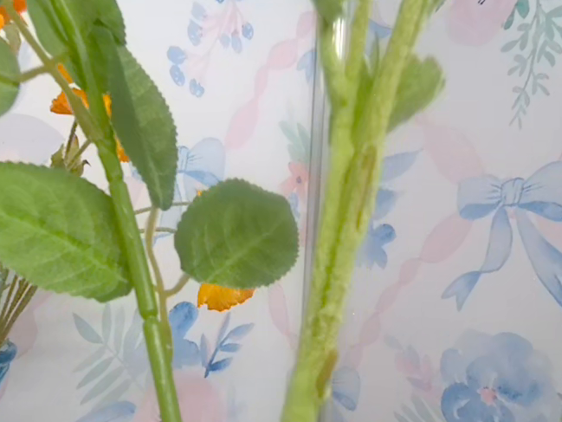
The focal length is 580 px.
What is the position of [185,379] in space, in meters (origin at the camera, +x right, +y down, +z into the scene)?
(-0.127, 0.212, 0.742)

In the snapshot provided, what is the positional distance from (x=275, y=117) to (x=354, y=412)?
422mm

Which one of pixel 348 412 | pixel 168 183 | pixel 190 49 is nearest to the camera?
pixel 168 183

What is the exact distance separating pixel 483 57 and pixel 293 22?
0.893ft

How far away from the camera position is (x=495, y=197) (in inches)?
28.29

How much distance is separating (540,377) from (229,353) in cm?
39.8

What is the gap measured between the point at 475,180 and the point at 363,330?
0.257 metres

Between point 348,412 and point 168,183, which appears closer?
point 168,183

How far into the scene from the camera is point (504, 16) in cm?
72.6

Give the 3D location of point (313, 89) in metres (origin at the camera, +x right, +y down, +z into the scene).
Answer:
(0.047, -0.161, 0.901)

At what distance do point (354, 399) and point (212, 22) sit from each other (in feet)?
1.739

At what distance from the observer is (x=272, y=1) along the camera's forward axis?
2.775 ft

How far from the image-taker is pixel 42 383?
610mm

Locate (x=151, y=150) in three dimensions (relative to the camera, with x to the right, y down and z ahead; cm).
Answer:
(-3.8, -1.5, 17.4)

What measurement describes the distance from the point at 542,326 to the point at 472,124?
0.245 metres

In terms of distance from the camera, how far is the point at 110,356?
0.667m

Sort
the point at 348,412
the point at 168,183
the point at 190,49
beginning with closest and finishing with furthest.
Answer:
the point at 168,183, the point at 190,49, the point at 348,412

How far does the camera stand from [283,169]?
86.3 centimetres

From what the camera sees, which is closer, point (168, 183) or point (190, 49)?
point (168, 183)

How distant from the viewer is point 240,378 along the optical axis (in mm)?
807

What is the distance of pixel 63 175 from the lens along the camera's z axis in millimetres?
163

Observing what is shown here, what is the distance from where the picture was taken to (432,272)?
30.39 inches
